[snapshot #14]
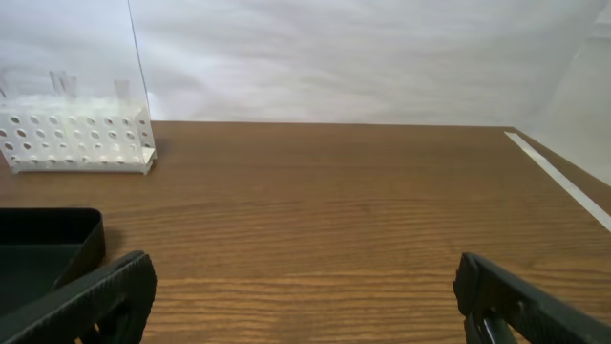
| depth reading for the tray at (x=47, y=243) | 13 in |
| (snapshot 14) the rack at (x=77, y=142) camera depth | 16 in |
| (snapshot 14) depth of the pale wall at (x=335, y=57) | 23 in |
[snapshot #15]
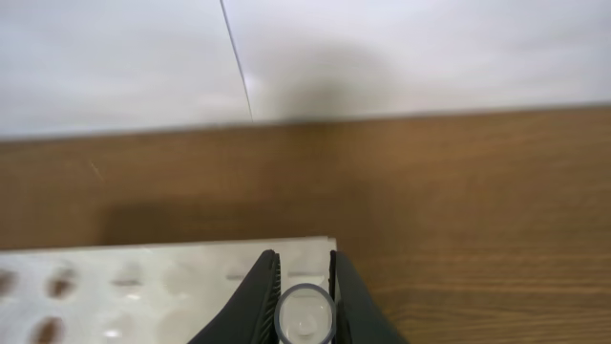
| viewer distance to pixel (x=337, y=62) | 10 in |
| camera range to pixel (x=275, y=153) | 11 in |
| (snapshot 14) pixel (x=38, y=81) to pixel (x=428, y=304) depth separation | 10 in |
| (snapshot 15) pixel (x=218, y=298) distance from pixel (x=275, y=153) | 6 in |
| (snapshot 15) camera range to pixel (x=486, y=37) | 9 in |
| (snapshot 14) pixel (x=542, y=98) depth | 26 in |
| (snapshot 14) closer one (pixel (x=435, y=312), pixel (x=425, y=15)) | pixel (x=435, y=312) |
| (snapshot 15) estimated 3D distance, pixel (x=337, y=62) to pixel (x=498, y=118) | 7 in |
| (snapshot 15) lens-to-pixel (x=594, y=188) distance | 11 in |
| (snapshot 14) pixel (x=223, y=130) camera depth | 23 in |
